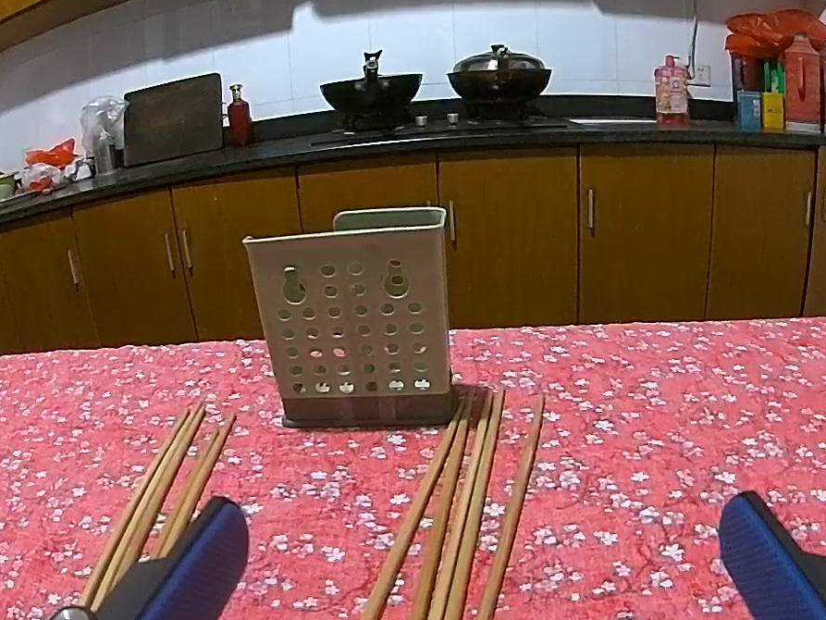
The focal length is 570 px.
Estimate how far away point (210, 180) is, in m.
1.388
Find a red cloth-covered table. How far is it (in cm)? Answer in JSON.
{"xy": [814, 444], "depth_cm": 35.0}
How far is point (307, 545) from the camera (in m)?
0.290
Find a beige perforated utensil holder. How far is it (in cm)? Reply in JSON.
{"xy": [356, 333], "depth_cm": 37.7}
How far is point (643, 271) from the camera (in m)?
1.625
